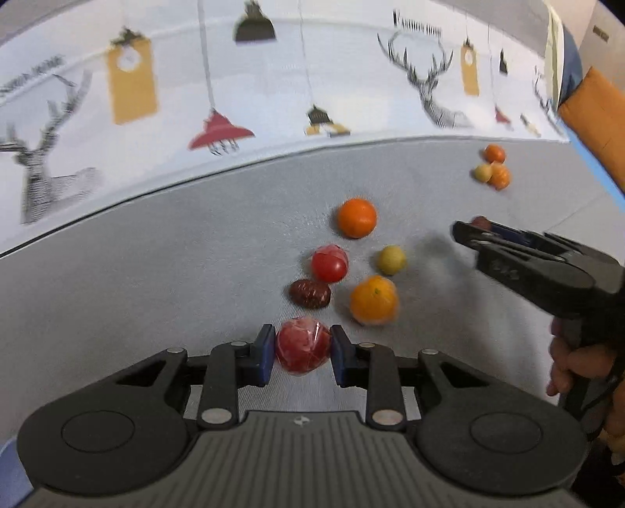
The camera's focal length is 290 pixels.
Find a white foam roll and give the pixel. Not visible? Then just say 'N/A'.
N/A
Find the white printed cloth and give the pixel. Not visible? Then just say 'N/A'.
(x=274, y=70)
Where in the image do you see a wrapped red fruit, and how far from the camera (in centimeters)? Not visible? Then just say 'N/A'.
(x=303, y=349), 12.9 centimetres
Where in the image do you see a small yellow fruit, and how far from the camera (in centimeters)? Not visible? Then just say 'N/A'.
(x=391, y=259), 24.5 centimetres
